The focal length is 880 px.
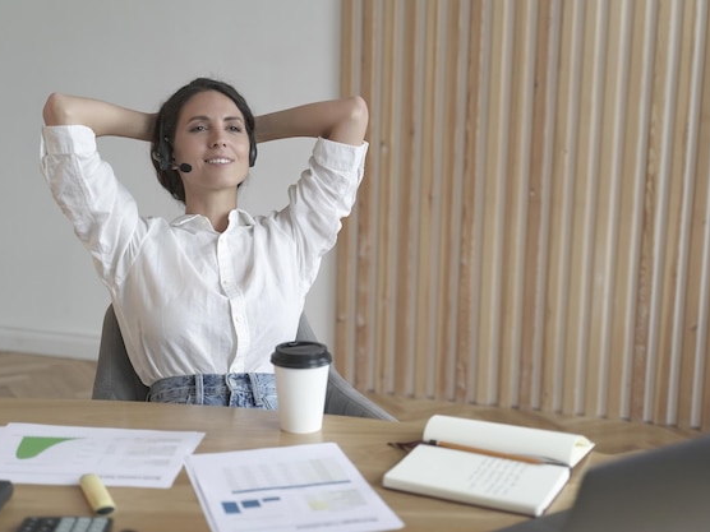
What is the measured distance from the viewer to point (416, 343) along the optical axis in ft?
12.9

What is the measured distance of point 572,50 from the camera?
3.58 metres

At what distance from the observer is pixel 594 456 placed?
1333 mm

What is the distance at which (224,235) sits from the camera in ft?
6.45

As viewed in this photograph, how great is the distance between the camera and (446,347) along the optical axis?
12.8 ft

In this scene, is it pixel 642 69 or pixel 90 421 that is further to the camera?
pixel 642 69

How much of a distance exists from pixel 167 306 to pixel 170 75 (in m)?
2.68

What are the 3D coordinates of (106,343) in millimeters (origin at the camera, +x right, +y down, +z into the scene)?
(-546, 171, 1919)

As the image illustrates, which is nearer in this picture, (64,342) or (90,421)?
(90,421)

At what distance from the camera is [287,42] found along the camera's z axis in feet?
13.2

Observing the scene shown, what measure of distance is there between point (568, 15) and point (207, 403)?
96.4 inches

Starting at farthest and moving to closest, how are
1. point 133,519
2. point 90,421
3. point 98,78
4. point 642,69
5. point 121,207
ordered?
point 98,78 → point 642,69 → point 121,207 → point 90,421 → point 133,519

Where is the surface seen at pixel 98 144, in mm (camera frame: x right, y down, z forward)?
(-1298, -615, 4423)

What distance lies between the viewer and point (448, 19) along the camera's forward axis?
3.71 metres

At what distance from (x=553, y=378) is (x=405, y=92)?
1.39m

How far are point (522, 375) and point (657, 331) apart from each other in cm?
59

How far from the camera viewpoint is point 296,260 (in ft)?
6.73

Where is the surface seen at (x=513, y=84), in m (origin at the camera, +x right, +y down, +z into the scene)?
(0.66, -0.76, 3.66)

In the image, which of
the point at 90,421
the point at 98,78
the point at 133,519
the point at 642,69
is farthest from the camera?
the point at 98,78

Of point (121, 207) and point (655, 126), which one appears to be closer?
point (121, 207)

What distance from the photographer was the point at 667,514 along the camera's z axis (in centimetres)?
75

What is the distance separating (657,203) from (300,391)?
257cm

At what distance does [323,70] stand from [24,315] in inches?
84.9
